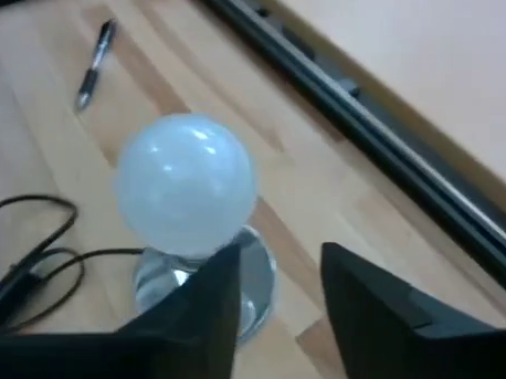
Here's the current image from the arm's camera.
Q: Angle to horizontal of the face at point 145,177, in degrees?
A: 32
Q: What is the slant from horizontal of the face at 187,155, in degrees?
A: 18
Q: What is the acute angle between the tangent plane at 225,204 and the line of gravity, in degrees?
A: 33
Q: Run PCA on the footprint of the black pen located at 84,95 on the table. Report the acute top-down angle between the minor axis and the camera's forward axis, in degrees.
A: 88
